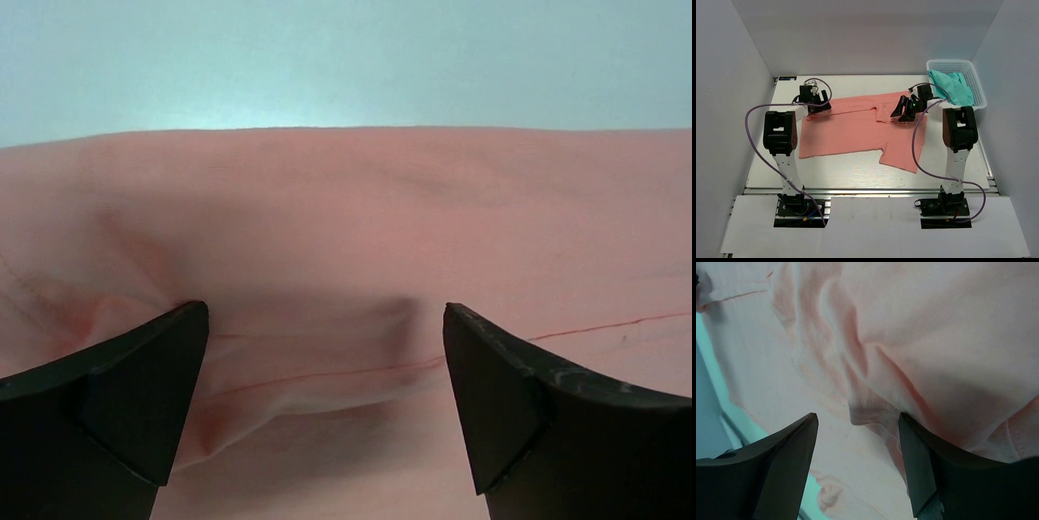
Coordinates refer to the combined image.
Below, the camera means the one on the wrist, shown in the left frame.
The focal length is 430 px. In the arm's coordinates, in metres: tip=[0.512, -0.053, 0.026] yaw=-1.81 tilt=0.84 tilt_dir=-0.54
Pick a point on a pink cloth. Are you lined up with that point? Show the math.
Pink cloth: at (346, 217)
Going straight down, the gripper lands at: (319, 309)
Offset right in the picture ≈ 0.011 m
Offset up in the picture ≈ 0.034 m
Picture right, in the arm's axes = (cos(yaw), sin(yaw)) = (cos(-1.81), sin(-1.81)) = (-0.237, -0.972)
Picture up, in the arm's axes = (-sin(yaw), cos(yaw)) = (0.972, -0.237)
Move = offset right × picture right + offset up × picture up = 0.011 × (-0.237, -0.972) + 0.034 × (0.972, -0.237) = (0.030, -0.019) m
New position = tip + move = (0.512, -0.053) + (0.030, -0.019) = (0.542, -0.072) m
Distance to move = √(0.030² + (-0.019)²) = 0.036 m
Lined up (within 0.02 m)? 0.036 ≥ 0.02, so no
